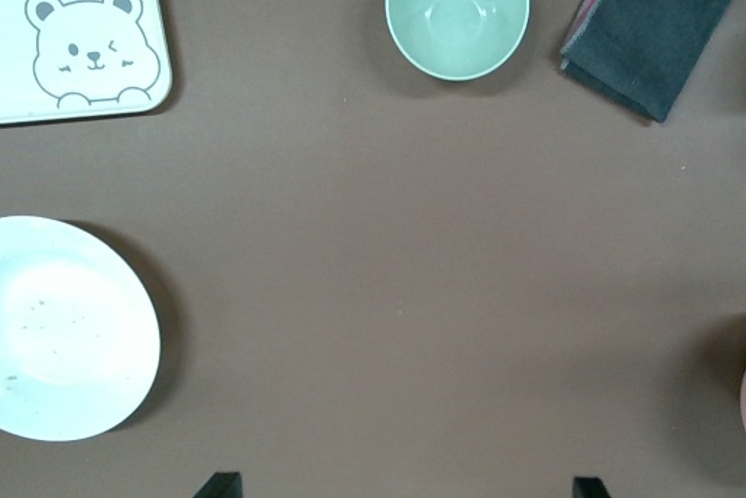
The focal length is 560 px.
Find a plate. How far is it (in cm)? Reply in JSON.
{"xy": [71, 326], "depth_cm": 56.0}
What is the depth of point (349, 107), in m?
0.528
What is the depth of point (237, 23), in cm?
50.9
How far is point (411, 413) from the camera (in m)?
0.596
